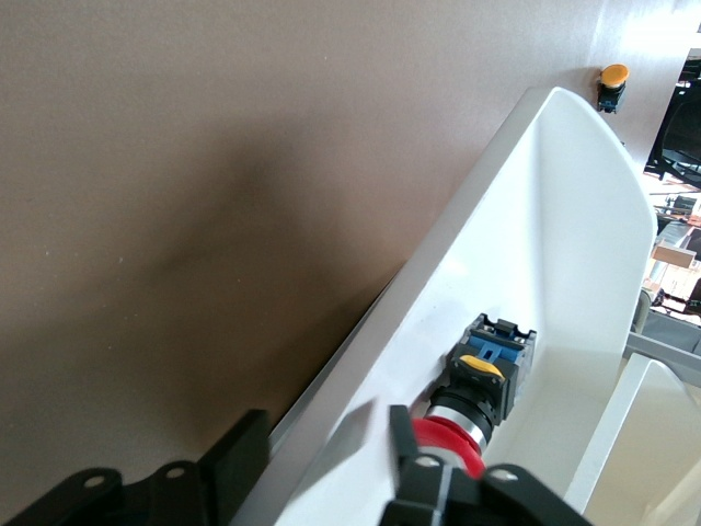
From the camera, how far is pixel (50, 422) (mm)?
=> approximately 229 mm
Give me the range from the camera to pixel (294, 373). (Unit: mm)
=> approximately 364 mm
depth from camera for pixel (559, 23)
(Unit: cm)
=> approximately 50.5 cm
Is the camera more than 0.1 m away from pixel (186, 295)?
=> yep
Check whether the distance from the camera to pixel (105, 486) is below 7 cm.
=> nope
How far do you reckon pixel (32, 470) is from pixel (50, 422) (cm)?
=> approximately 2.9 cm
